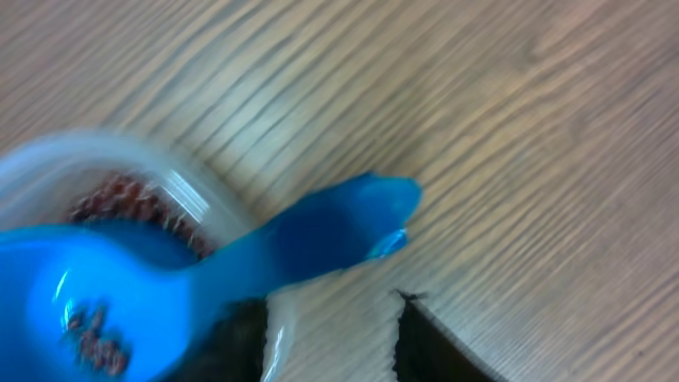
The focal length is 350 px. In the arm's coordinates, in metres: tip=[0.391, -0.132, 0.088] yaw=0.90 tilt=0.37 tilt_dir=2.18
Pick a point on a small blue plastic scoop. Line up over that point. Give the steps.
Small blue plastic scoop: pixel (74, 266)
Spot straight below the gripper: (318, 240)
Offset right in the picture ~ -0.104 m
Offset up in the picture ~ -0.002 m
Picture right, in the arm's axes = (cos(yaw), sin(yaw)) = (cos(0.90), sin(0.90)) = (0.622, 0.783)
Picture up, in the arm's axes = (-sin(yaw), cos(yaw)) = (-0.783, 0.622)
Move = offset right * picture right + offset up * picture up = -0.104 * (0.622, 0.783) + (-0.002) * (-0.783, 0.622) = (-0.063, -0.083) m
Goal = tip + move = (0.391, -0.132) + (-0.063, -0.083) = (0.328, -0.215) m
Length of the move = sqrt((-0.063)**2 + (-0.083)**2) = 0.104 m
Lined up to begin with (within 0.02 m)? 0.104 >= 0.02, so no
